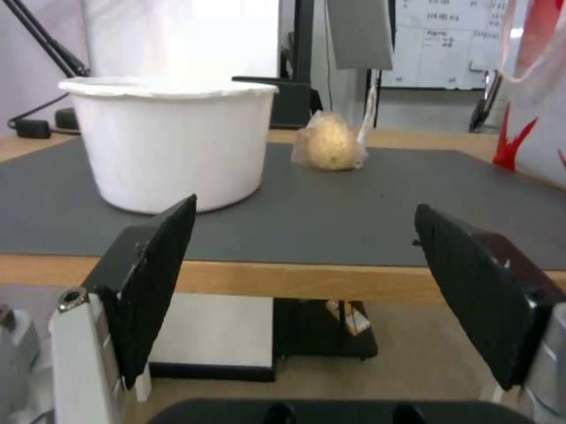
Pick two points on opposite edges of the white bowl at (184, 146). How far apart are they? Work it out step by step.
Real size ≈ 18.5 cm
Endpoints: (85, 143), (264, 150)
Size in pixels = sqrt((264 - 85)^2 + (150 - 143)^2) = 179 px
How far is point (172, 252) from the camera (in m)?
0.115
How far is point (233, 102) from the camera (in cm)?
27.3
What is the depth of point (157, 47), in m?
0.809
